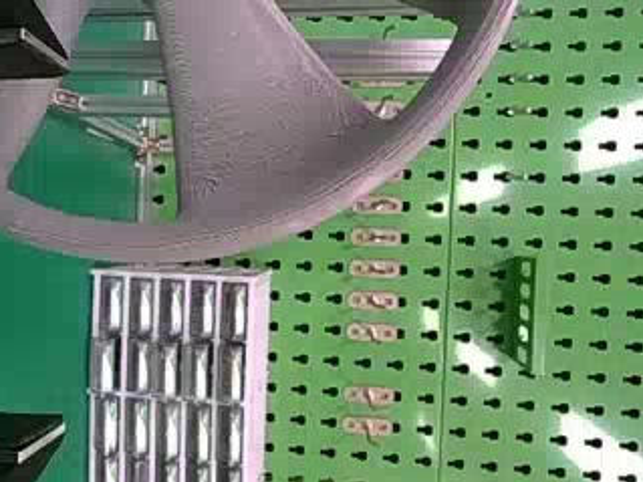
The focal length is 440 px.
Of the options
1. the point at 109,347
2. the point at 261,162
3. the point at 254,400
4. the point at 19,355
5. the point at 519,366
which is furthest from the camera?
the point at 519,366

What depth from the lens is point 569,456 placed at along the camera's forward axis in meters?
0.686

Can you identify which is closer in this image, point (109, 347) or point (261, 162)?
point (261, 162)

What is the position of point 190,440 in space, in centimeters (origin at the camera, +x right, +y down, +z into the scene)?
(-17.1, 26.0, 54.9)

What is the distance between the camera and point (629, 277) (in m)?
0.688

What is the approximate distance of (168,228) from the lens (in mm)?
149

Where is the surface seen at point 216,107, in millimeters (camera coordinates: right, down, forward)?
(-41, -52, 167)

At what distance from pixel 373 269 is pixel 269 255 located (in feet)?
0.550

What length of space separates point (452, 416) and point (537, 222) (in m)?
0.325

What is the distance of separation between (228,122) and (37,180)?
391mm

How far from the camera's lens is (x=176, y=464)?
54.6 centimetres

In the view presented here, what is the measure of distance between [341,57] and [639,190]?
621 mm

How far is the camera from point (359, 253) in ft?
2.286

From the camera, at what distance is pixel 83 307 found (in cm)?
54.4

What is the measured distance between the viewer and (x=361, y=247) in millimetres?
696

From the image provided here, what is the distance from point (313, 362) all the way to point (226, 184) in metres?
0.569

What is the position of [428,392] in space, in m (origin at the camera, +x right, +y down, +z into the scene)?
(0.165, 0.236, 0.692)

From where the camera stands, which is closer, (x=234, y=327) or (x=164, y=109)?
(x=164, y=109)

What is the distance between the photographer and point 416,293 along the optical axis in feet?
2.275

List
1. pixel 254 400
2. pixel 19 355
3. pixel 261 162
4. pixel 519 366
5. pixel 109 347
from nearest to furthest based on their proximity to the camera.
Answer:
pixel 261 162 → pixel 19 355 → pixel 109 347 → pixel 254 400 → pixel 519 366

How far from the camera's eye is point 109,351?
1.766 ft

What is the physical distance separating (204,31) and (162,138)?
1.958 feet

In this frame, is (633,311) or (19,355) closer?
(19,355)
